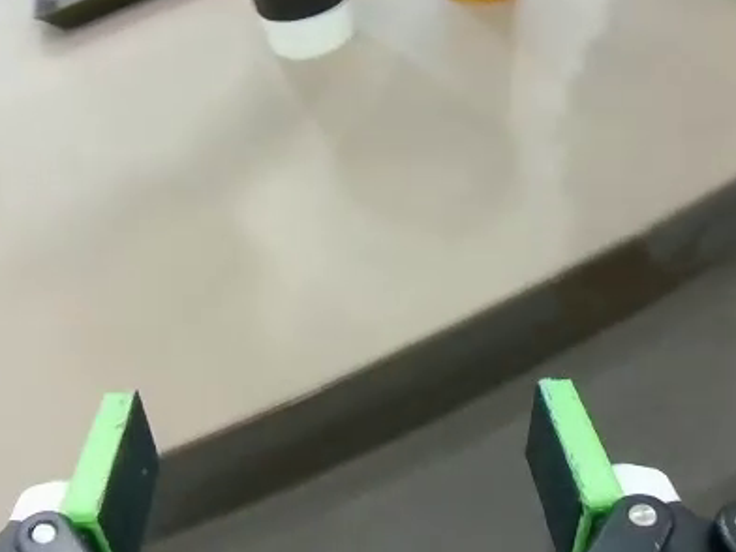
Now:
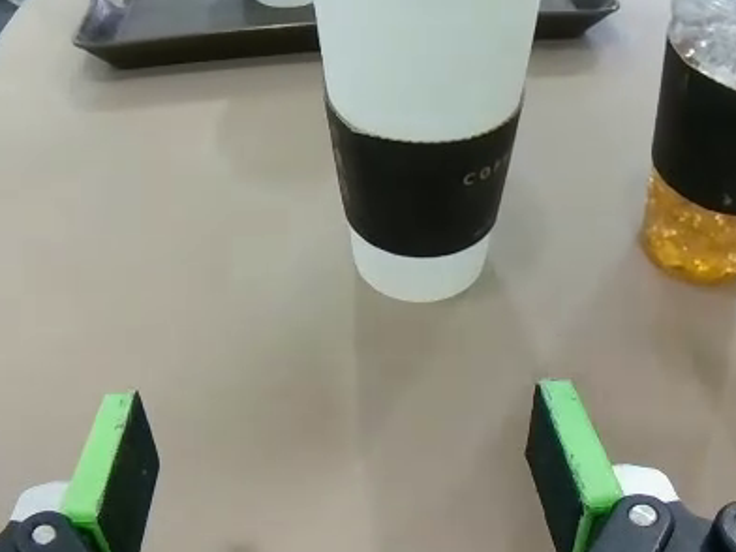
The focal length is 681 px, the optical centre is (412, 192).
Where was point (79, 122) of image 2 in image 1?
[57, 62]
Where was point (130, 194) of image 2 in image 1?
[114, 76]
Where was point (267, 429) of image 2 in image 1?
[250, 128]
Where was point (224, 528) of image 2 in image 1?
[242, 175]
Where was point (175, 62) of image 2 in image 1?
[110, 12]
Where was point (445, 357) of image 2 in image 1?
[343, 69]
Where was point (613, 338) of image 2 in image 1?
[440, 34]
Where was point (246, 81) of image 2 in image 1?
[165, 4]
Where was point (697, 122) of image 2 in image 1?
out of view
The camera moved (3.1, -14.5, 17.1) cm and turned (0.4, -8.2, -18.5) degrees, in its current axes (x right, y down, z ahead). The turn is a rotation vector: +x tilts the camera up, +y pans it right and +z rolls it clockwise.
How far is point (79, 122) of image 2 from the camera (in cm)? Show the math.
Match in image 1: (57, 62)
Lens distortion: too large to triangulate
Depth ≈ 39.3 cm
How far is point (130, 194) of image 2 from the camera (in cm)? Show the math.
Match in image 1: (114, 76)
Lens distortion: too large to triangulate
Depth ≈ 34.2 cm
